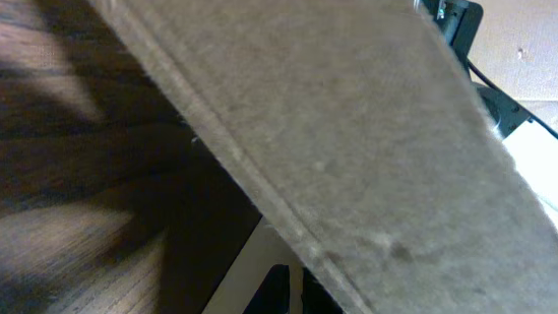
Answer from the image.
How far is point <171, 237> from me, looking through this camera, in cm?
11.8 centimetres.
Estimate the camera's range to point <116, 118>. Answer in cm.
9.2 centimetres.
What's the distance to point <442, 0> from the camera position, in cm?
29.6 centimetres.
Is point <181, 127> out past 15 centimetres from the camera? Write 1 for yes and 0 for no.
0
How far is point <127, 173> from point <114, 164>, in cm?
0.6 centimetres.
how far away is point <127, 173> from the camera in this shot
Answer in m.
0.097 metres.
